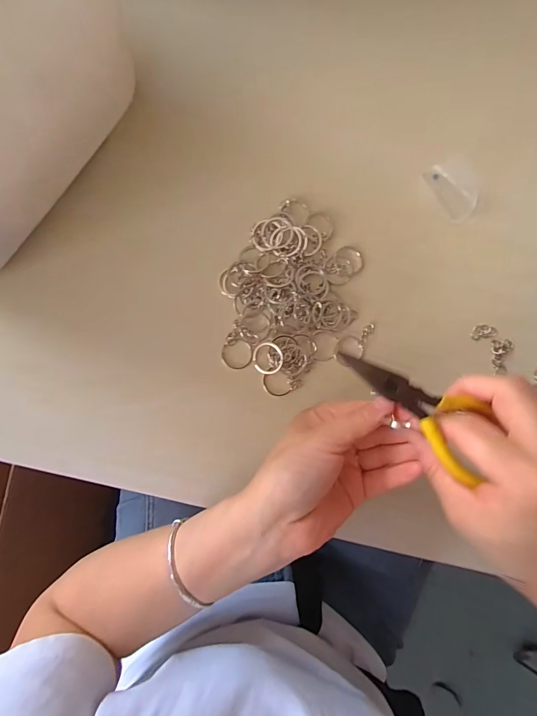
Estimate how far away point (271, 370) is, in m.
0.30
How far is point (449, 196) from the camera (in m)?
0.31
